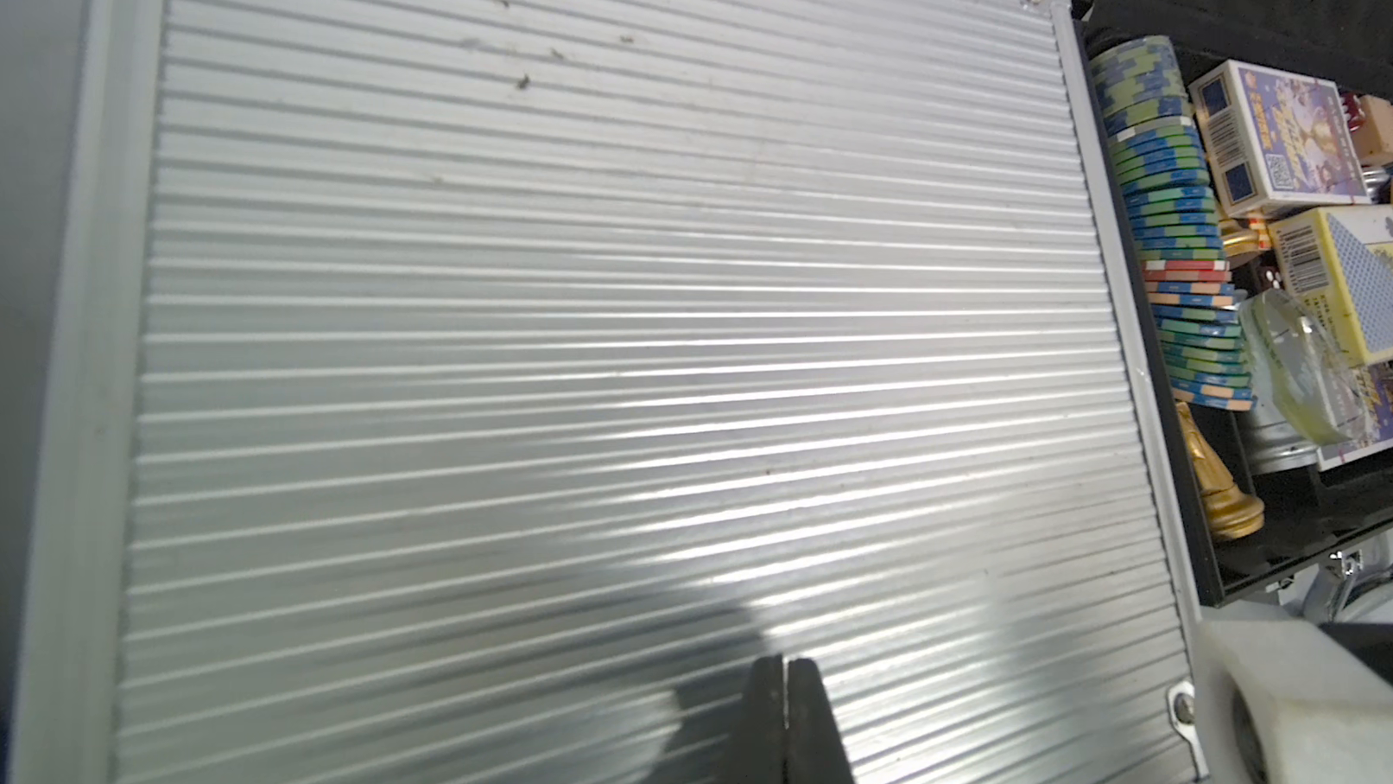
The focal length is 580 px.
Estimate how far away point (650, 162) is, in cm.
11.2
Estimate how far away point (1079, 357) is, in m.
0.15
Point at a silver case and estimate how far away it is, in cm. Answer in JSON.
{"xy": [586, 283], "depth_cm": 10.2}
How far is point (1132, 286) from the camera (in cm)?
17.3
